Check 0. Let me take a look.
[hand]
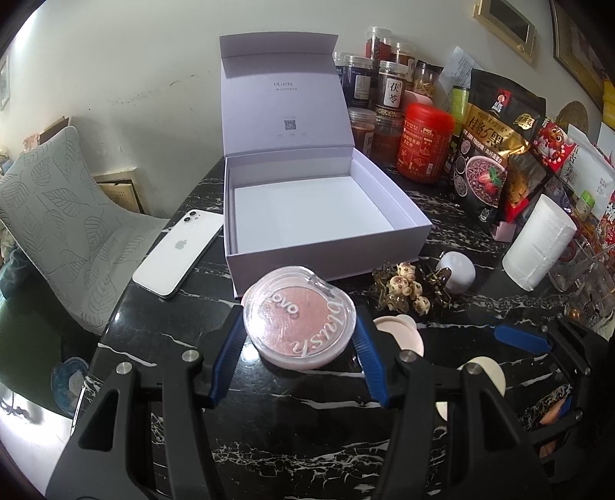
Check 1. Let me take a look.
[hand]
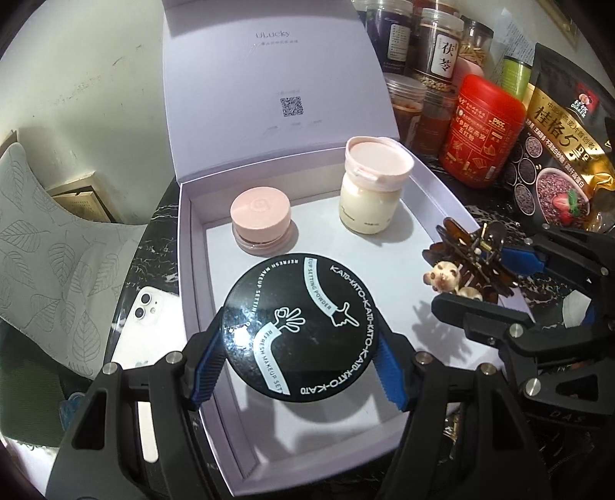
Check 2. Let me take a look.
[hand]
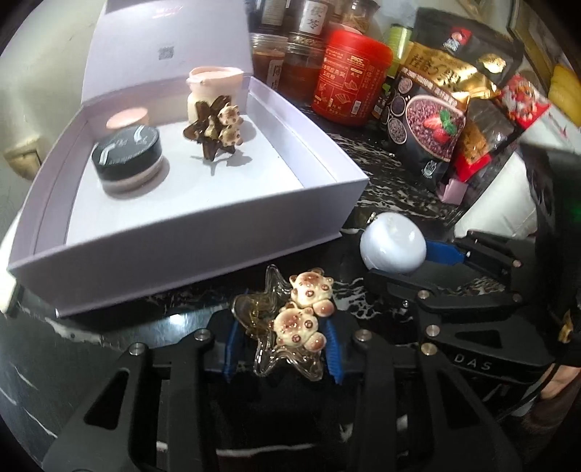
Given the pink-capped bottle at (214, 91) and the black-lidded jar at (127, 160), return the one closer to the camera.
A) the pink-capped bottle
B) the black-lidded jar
B) the black-lidded jar
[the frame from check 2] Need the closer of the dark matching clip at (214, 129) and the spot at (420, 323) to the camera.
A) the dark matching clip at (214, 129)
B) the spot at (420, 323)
B) the spot at (420, 323)
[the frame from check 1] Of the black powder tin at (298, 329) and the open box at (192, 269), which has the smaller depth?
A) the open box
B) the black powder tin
B) the black powder tin
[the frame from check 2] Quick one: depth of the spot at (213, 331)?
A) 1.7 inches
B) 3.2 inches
B) 3.2 inches
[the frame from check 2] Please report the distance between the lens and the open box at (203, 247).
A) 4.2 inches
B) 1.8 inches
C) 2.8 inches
A) 4.2 inches
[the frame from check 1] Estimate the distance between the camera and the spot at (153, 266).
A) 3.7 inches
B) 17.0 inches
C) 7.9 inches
C) 7.9 inches
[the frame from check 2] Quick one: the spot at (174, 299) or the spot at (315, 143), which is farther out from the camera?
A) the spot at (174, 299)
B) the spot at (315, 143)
B) the spot at (315, 143)
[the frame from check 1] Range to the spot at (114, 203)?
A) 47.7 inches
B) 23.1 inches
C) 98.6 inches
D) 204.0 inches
B) 23.1 inches
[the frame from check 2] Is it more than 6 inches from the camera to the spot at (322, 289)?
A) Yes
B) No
B) No
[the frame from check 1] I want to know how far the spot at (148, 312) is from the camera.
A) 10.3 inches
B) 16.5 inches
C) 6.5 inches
C) 6.5 inches
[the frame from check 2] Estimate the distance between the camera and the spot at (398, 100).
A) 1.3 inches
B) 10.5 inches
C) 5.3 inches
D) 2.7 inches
B) 10.5 inches
